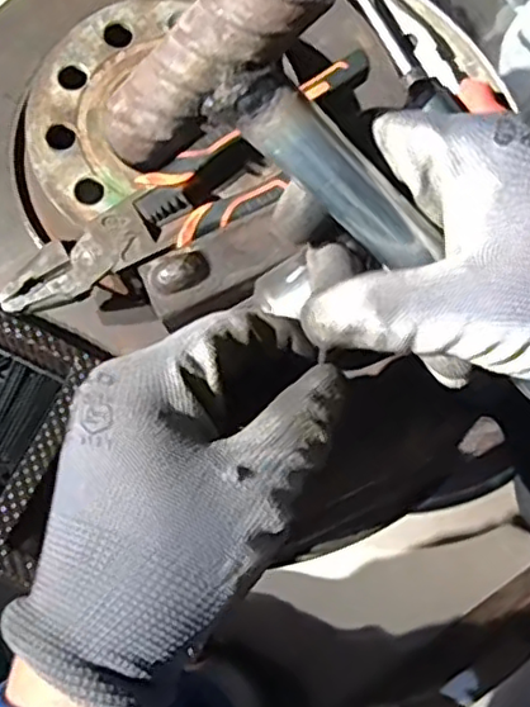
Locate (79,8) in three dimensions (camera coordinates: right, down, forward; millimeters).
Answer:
(-110, -204, 433)

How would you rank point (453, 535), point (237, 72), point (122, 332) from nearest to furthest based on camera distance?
point (237, 72)
point (122, 332)
point (453, 535)

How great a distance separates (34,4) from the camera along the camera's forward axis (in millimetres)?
434

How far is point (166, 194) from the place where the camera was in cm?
37.1

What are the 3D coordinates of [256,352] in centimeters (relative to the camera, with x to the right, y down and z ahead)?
(-0.3, 0.0, 24.2)

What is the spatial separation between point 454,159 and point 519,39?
525 mm

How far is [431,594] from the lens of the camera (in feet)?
2.340

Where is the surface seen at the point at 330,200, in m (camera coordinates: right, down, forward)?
(0.020, -0.047, 0.226)

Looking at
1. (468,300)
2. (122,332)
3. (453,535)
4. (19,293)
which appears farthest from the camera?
(453,535)

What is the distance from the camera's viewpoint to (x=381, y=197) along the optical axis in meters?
0.230

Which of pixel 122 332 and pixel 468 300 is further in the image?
pixel 122 332

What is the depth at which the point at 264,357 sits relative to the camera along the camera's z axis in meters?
0.244

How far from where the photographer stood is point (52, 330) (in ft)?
1.316

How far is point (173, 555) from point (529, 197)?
0.473 feet

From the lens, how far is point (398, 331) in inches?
9.02

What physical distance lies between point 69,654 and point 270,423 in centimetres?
8.7

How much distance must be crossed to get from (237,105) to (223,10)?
0.087ft

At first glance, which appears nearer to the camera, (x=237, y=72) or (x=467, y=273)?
(x=237, y=72)

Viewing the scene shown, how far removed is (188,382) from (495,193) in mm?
107

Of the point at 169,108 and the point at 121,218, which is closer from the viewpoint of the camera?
the point at 169,108

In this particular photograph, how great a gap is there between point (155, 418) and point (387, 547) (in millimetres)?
564

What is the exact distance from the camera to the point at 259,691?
63.1 centimetres

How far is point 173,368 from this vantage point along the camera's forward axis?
8.75 inches
